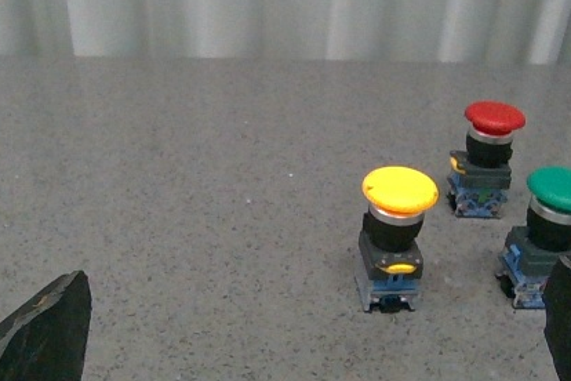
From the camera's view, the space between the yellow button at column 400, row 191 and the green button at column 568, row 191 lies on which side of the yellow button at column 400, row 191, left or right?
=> right
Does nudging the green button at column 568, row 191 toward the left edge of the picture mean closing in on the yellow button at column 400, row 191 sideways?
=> yes
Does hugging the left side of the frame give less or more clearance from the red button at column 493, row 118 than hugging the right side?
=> more
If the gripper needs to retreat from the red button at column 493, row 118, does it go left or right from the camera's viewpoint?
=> left
